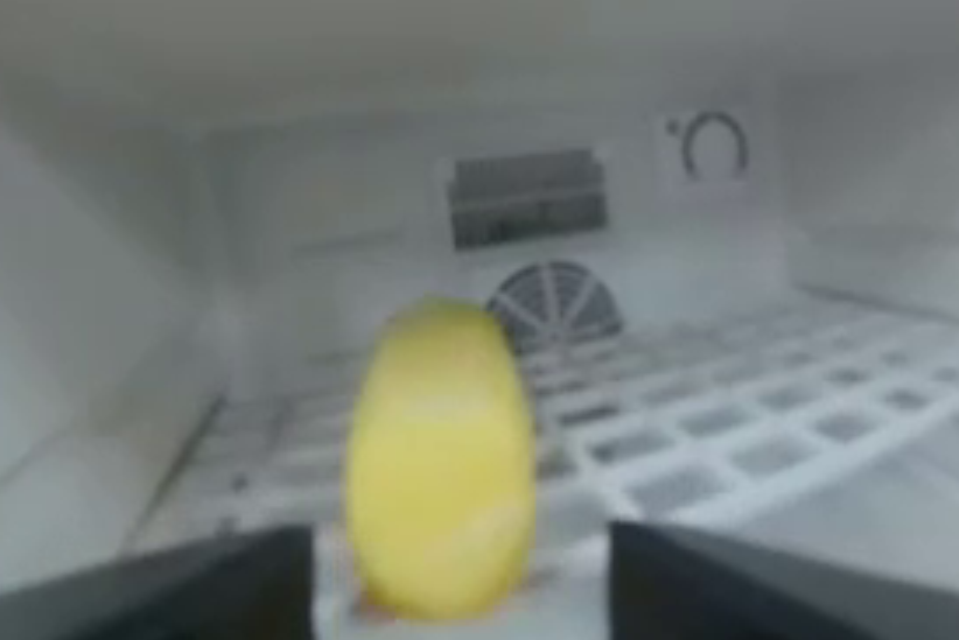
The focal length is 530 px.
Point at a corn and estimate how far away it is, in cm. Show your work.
Position in the image: (442, 456)
Endpoints: (344, 459), (533, 459)
Span in the image = 533 - 344 = 189 px
Real span ≈ 4.3 cm
Distance = focal length × real span / span in the image = 530 × 4.3 / 189 = 12.1 cm
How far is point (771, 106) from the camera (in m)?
0.29
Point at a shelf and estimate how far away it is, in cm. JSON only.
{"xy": [838, 407], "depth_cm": 16.3}
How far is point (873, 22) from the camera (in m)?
0.17
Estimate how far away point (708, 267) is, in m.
0.30
